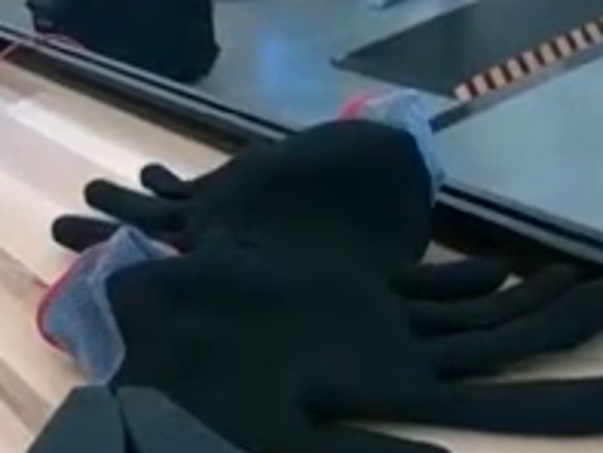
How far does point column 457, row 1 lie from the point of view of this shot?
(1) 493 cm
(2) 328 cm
2

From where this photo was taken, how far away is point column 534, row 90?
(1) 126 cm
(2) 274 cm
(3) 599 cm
2

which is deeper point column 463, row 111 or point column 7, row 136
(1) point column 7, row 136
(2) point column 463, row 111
2

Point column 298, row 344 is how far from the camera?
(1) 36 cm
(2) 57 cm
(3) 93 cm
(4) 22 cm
1

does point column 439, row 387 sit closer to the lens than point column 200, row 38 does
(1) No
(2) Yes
2

